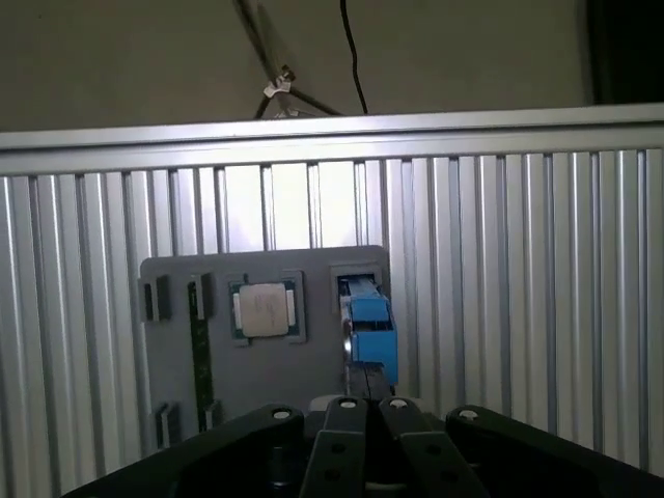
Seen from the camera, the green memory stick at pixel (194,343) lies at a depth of 314 mm.
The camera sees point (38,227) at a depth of 346 mm.
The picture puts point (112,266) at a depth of 343 mm.
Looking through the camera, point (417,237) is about 340 mm away.
